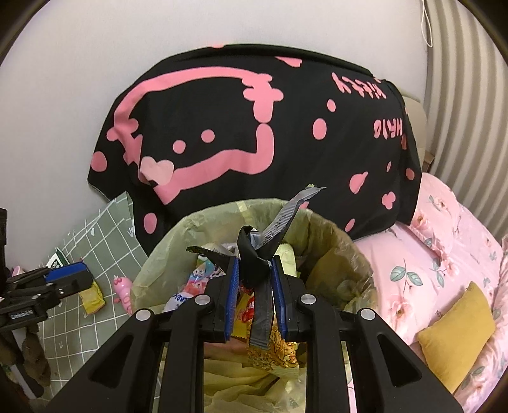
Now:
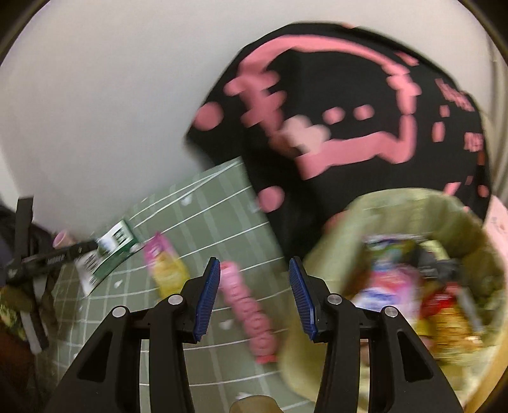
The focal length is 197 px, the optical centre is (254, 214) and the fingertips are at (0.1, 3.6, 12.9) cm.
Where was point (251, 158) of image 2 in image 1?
[134, 191]
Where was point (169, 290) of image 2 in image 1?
[90, 306]
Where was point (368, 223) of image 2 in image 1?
[190, 240]
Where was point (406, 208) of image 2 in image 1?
[228, 221]
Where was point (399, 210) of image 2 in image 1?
[220, 224]
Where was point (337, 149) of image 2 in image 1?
[185, 175]
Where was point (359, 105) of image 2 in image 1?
[203, 131]
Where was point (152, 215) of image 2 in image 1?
[75, 246]
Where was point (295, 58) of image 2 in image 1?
[149, 102]
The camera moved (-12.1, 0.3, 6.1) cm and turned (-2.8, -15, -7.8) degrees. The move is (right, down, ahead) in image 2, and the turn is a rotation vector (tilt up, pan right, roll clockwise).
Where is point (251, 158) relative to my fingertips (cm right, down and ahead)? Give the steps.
Same point in image 1: (134, 191)
Lens distortion: too large to triangulate
Depth ≈ 29.7 cm
Right of the camera ≈ -0.3 cm
Down from the camera ≈ -8.8 cm
Offset = (right, down, depth) - fingertips = (-0.3, -8.8, 29.7) - (0.1, 3.6, 12.9) = (-0.4, -12.4, 16.8) cm
Between the fingers? no
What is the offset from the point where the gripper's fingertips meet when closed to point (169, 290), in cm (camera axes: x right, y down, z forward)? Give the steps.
Same point in image 1: (90, 306)
Lens distortion: too large to triangulate
Depth ≈ 25.7 cm
Right of the camera ≈ -12.5 cm
Down from the camera ≈ 11.2 cm
Offset = (right, down, depth) - fingertips = (-12.5, 11.2, 25.7) - (0.1, 3.6, 12.9) = (-12.6, 7.6, 12.8) cm
Between the fingers? no
